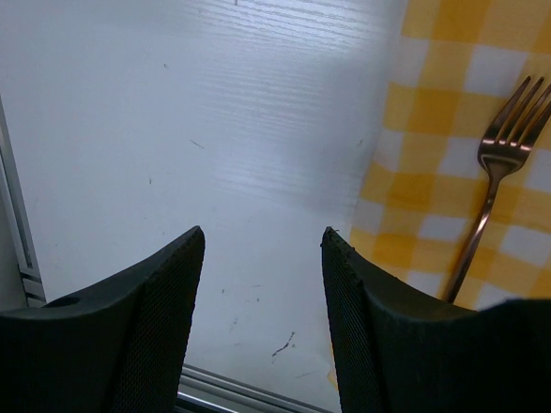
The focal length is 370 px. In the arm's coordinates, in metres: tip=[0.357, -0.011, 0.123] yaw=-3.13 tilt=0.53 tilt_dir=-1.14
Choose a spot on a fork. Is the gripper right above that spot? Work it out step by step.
Fork: at (510, 138)
Spot straight below the gripper: (306, 153)
Gap right in the image ≈ 0.119 m
Gap up in the image ≈ 0.021 m
Image right, in the arm's axes = (cos(yaw), sin(yaw)) = (cos(-3.13), sin(-3.13)) = (-1.000, -0.012)
Image up, in the arm's axes = (-sin(yaw), cos(yaw)) = (0.012, -1.000)
Move = gap right × image right + gap up × image up = 0.119 × (-1.000, -0.012) + 0.021 × (0.012, -1.000) = (-0.119, -0.022) m
Goal = tip + move = (0.357, -0.011) + (-0.119, -0.022) = (0.238, -0.033) m
Distance to move = √((-0.119)² + (-0.022)²) = 0.121 m
Lined up (within 0.02 m)? 0.121 ≥ 0.02, so no
